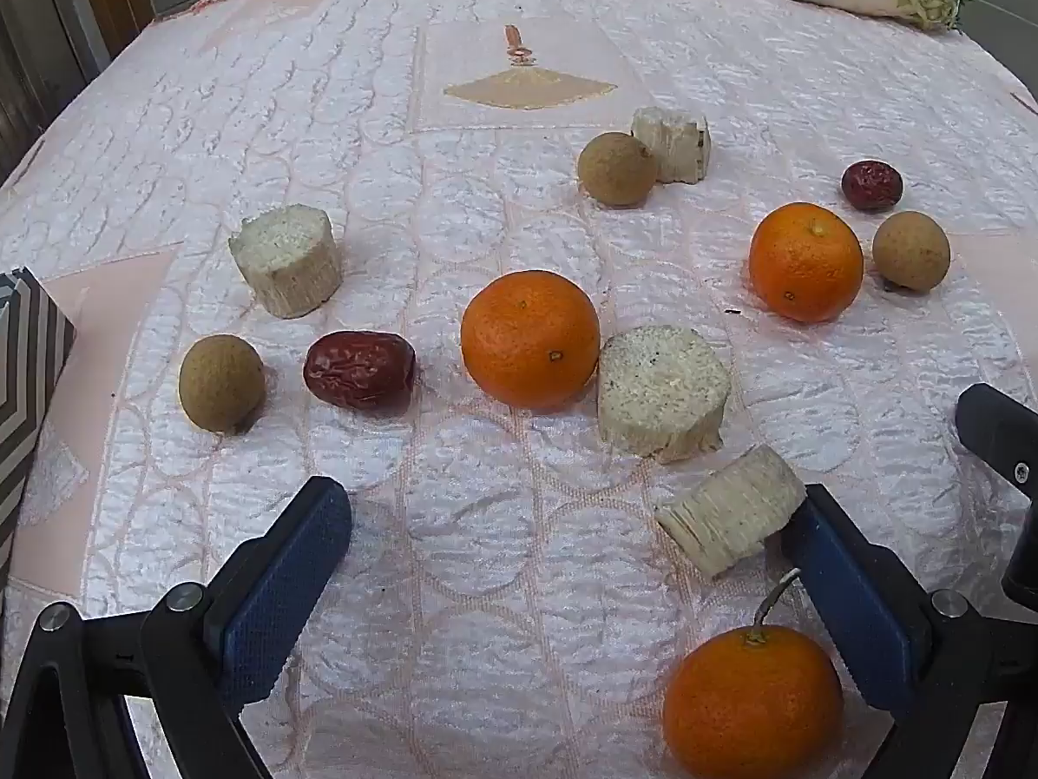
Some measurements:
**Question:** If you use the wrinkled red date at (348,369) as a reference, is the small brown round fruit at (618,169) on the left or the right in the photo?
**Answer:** Right.

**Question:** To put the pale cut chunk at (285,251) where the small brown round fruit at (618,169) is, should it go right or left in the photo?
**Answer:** Right.

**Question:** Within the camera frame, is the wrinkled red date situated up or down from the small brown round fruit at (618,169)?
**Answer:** Down.

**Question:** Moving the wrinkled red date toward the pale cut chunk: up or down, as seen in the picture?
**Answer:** Up.

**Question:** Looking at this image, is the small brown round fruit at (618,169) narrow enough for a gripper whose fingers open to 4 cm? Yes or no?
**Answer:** Yes.

